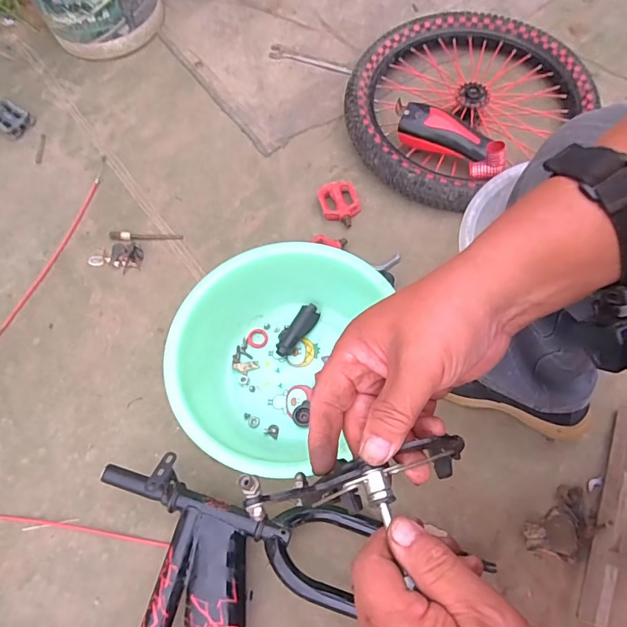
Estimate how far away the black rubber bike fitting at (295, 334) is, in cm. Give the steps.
Endpoints: (316, 306), (277, 355)
Physical span ≈ 10.8 cm
Apparent span = √((316 - 277)² + (355 - 306)²) = 63 px
Focal length ≈ 470 px
Depth = focal length × physical span / apparent span = 470 × 10.8 / 63 = 80.6 cm
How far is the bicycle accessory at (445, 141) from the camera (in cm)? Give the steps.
Endpoints: (397, 112), (506, 165)
Physical span ≈ 22.8 cm
Apparent span = √((506 - 397)² + (165 - 112)²) = 121 px
Depth = focal length × physical span / apparent span = 470 × 22.8 / 121 = 88.6 cm
